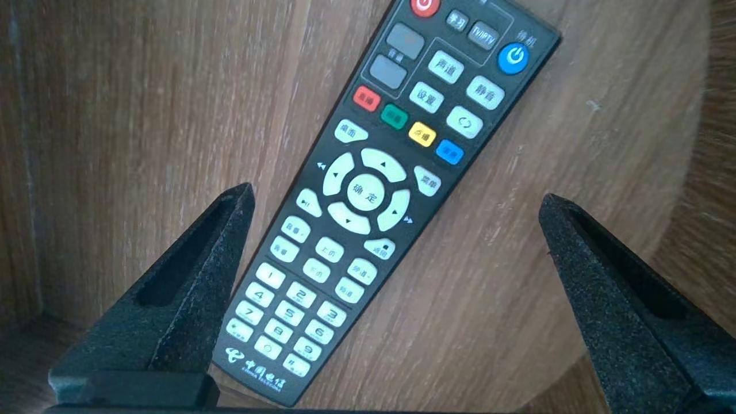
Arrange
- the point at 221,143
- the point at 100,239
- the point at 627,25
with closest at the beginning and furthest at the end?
1. the point at 627,25
2. the point at 221,143
3. the point at 100,239

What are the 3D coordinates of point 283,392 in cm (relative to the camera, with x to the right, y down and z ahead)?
(-3.8, 8.0, 16.8)

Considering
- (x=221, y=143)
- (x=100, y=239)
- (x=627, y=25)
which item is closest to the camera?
(x=627, y=25)

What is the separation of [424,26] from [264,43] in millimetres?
61

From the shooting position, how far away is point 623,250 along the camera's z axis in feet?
0.30

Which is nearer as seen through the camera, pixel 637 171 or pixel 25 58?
pixel 637 171

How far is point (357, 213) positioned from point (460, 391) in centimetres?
10.5

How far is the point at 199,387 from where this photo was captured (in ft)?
0.20

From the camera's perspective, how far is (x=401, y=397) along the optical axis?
0.604 ft

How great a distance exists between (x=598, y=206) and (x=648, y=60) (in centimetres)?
4.9

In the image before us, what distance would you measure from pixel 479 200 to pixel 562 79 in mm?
49

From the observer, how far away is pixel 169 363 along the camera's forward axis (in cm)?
7.3

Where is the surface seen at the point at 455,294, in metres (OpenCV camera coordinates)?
(0.036, 0.034, 0.158)

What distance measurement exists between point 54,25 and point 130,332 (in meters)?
0.15

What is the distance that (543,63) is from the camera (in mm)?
109

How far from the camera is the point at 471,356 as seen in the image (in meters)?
0.17

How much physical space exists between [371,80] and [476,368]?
0.13m

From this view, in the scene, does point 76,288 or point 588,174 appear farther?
point 76,288

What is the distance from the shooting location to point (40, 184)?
182 mm

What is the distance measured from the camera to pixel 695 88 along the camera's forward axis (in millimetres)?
116

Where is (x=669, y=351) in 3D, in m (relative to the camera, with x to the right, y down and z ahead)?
(0.056, 0.026, 0.069)

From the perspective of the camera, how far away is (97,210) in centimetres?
18.0

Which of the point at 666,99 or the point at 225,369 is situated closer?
the point at 666,99
